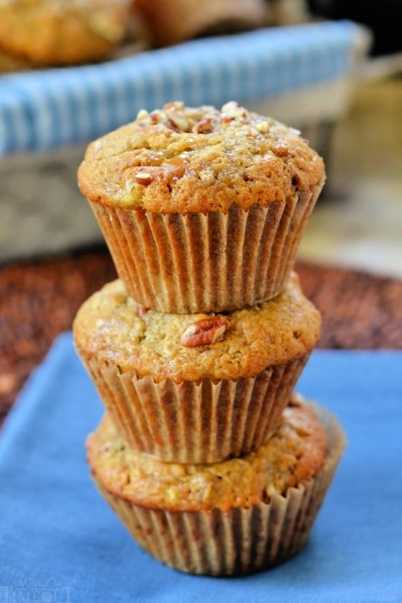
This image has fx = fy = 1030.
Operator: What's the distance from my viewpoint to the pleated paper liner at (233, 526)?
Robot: The pleated paper liner at (233, 526) lies at roughly 0.30 m from the camera.
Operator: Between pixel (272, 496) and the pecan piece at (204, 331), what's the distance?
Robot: From pixel (272, 496) to the pecan piece at (204, 331) it is 0.05 m.
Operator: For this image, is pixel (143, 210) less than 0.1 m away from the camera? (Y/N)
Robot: N
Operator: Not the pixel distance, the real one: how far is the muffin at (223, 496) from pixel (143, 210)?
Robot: The segment joining the muffin at (223, 496) and pixel (143, 210) has a length of 0.09 m.
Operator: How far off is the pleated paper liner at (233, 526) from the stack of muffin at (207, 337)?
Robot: The segment joining the stack of muffin at (207, 337) and the pleated paper liner at (233, 526) has a length of 0.06 m.
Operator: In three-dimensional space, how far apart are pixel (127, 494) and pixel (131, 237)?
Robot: From pixel (127, 494) to pixel (131, 237) it is 0.08 m.
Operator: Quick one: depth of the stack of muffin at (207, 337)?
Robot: Along the camera's viewing axis, the stack of muffin at (207, 337) is 0.28 m out.
